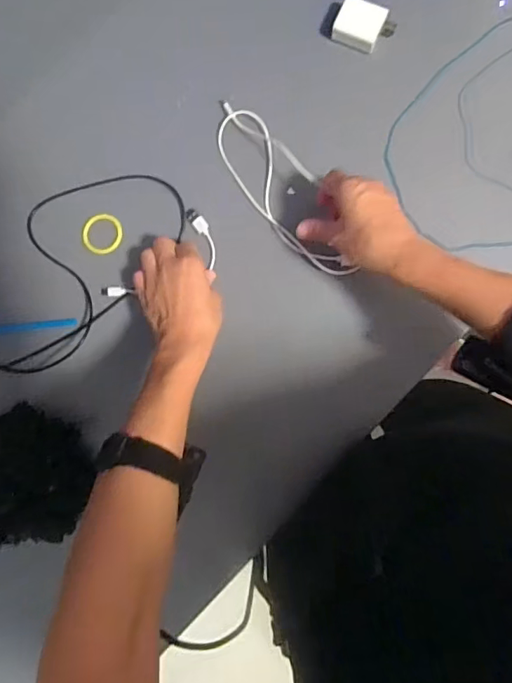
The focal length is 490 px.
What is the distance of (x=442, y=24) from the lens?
1.760 feet

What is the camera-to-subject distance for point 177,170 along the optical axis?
65.4 centimetres

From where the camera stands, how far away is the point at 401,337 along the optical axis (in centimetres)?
49.5

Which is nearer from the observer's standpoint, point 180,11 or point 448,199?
point 448,199

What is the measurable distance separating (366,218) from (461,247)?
171mm

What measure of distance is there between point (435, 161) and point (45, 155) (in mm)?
450

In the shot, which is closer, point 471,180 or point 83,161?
point 471,180

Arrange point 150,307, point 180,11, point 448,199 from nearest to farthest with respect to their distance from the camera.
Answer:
point 150,307, point 448,199, point 180,11

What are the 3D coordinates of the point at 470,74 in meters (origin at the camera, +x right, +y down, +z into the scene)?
(0.232, -0.288, 0.484)

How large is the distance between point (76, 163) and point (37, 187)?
0.057 metres

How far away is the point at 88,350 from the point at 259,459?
0.698 ft

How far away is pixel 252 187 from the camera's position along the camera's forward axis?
1.674ft

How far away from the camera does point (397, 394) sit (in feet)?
1.633

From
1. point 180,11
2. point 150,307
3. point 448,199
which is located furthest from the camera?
point 180,11

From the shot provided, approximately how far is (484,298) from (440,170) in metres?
0.228

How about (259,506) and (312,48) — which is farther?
(312,48)

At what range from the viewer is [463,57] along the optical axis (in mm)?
487

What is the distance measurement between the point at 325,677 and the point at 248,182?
18.15 inches

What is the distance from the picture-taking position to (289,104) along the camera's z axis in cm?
63.8

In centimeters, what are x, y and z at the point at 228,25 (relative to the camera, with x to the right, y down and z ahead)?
(-3.7, -41.3, 58.7)

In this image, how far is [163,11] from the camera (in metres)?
0.557

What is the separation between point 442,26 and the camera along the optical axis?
1.763 feet

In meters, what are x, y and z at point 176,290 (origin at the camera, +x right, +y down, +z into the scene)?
(-0.072, -0.049, 0.444)
